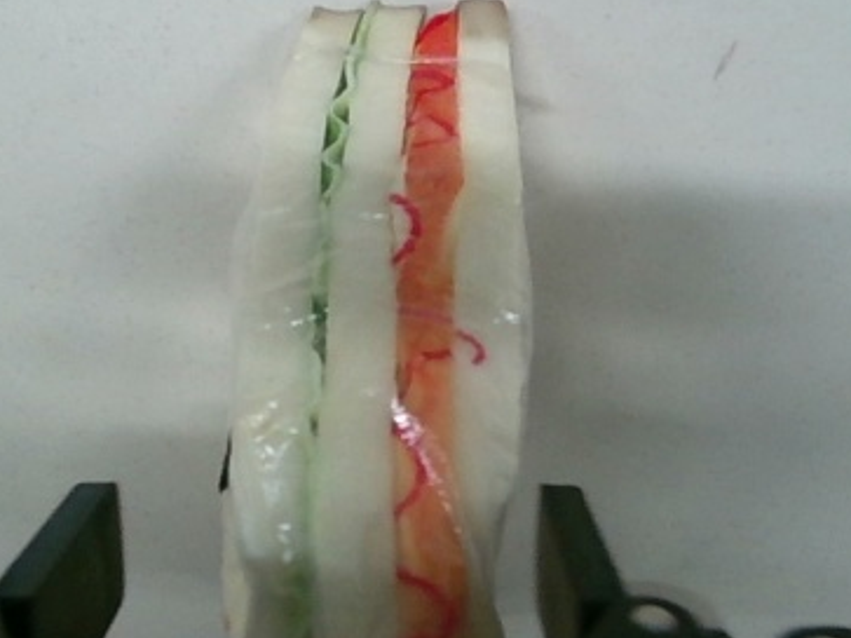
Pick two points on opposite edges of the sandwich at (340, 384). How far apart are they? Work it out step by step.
Physical span ~ 4.9 cm
Endpoints: (233, 379), (526, 394)
Span in pixels = sqrt((526 - 233)**2 + (394 - 379)**2) = 293 px
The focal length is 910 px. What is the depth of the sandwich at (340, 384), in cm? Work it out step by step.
Distance from the camera = focal length * physical span / span in pixels = 910 * 4.9 / 293 = 15.2 cm
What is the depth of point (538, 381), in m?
0.228
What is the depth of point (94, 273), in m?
0.222
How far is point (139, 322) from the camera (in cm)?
22.4
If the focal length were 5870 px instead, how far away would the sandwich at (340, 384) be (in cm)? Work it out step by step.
Distance from the camera = focal length * physical span / span in pixels = 5870 * 4.9 / 293 = 98.2 cm
